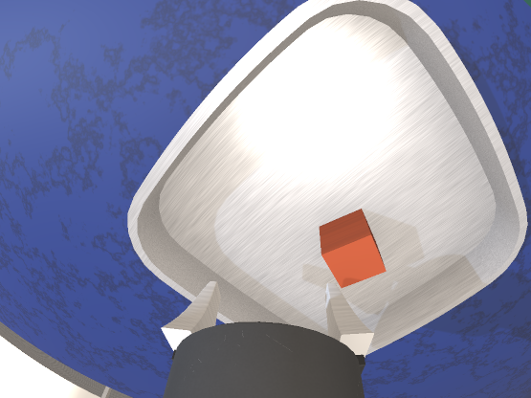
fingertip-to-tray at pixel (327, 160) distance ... 0.079 metres
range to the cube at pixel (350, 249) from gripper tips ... 0.049 metres
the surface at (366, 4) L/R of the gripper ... right
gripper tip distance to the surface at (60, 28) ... 0.223 metres
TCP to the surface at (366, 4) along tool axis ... 0.012 metres
